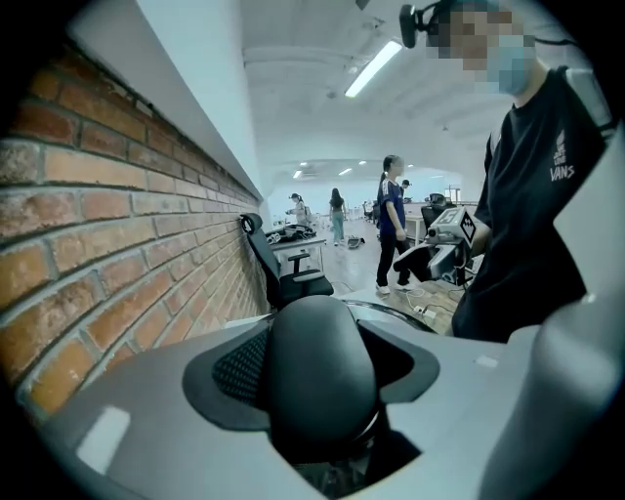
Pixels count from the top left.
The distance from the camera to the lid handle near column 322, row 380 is 0.07 metres.
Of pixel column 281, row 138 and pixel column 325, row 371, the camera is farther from pixel column 281, row 138.
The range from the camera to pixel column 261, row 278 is 1.56 metres.
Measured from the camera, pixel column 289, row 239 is 1.89 metres away.
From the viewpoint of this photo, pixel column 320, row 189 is 5.07 metres away.
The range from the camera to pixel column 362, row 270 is 2.69 metres.
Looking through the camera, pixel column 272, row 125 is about 2.15 metres away.
